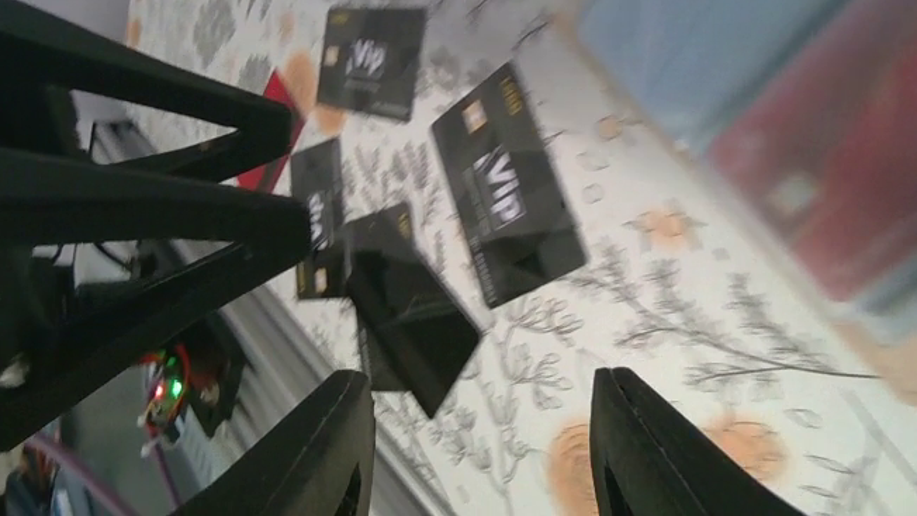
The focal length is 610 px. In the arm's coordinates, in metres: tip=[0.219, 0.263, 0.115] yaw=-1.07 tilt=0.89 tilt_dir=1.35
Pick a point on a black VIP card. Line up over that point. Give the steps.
Black VIP card: pixel (514, 215)
Going straight down, the gripper lands at: (750, 327)
Offset right in the picture ≈ -0.087 m
Offset up in the picture ≈ 0.035 m
Picture right, in the arm's axes = (cos(yaw), sin(yaw)) = (cos(-1.07), sin(-1.07)) = (0.480, -0.877)
Picture up, in the arm's axes = (-sin(yaw), cos(yaw)) = (0.877, 0.480)
Move = offset right × picture right + offset up × picture up = -0.087 × (0.480, -0.877) + 0.035 × (0.877, 0.480) = (-0.011, 0.093) m
Goal = tip + move = (0.219, 0.263) + (-0.011, 0.093) = (0.208, 0.356) m
Distance to move = √((-0.011)² + 0.093²) = 0.094 m
Lined up before the move (within 0.02 m)? 0.094 ≥ 0.02, so no
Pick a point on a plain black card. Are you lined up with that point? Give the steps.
Plain black card: pixel (315, 165)
Going straight down, the gripper lands at: (750, 327)
Offset right in the picture ≈ -0.231 m
Offset up in the picture ≈ 0.068 m
Picture right, in the arm's axes = (cos(yaw), sin(yaw)) = (cos(-1.07), sin(-1.07)) = (0.480, -0.877)
Picture up, in the arm's axes = (-sin(yaw), cos(yaw)) = (0.877, 0.480)
Move = offset right × picture right + offset up × picture up = -0.231 × (0.480, -0.877) + 0.068 × (0.877, 0.480) = (-0.051, 0.235) m
Goal = tip + move = (0.219, 0.263) + (-0.051, 0.235) = (0.168, 0.498) m
Distance to move = √((-0.051)² + 0.235²) = 0.240 m
Lined up (within 0.02 m)? 0.240 ≥ 0.02, so no
